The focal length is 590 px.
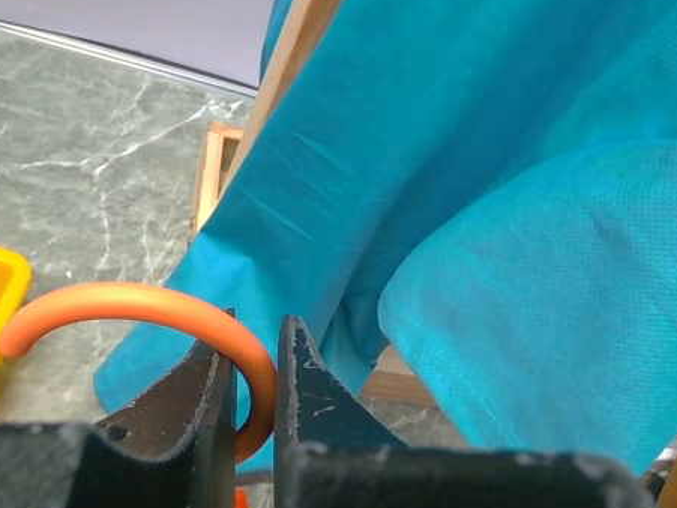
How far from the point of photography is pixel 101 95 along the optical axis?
1.946 ft

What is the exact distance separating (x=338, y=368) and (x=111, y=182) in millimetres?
289

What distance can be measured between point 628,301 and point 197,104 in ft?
1.805

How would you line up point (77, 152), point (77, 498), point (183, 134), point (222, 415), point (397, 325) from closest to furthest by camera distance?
1. point (77, 498)
2. point (222, 415)
3. point (397, 325)
4. point (77, 152)
5. point (183, 134)

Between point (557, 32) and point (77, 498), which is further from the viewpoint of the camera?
point (557, 32)

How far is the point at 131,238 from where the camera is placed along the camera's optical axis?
0.511 metres

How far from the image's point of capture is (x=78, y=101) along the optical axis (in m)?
0.578

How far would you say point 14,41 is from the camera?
59.0cm

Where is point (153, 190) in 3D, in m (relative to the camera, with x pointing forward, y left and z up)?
(0.550, 0.177, 0.061)

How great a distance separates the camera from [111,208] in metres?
0.521

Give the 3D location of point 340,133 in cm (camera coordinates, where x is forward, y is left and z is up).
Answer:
(33.7, 0.0, 6.9)

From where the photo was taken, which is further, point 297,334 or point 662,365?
point 662,365

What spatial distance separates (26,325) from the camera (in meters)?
0.102

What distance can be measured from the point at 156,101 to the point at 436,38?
0.412 metres

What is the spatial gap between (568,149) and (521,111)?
0.159 feet

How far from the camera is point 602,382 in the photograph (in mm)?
186

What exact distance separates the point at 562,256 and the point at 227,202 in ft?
0.879

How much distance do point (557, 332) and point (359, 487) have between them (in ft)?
0.593

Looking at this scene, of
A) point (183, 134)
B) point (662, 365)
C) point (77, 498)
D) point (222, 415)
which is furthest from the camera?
point (183, 134)

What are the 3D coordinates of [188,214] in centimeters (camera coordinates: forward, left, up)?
(55.0, 14.3, 3.8)

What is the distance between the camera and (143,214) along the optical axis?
531 mm

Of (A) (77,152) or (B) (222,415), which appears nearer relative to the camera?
(B) (222,415)

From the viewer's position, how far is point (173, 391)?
0.299 feet
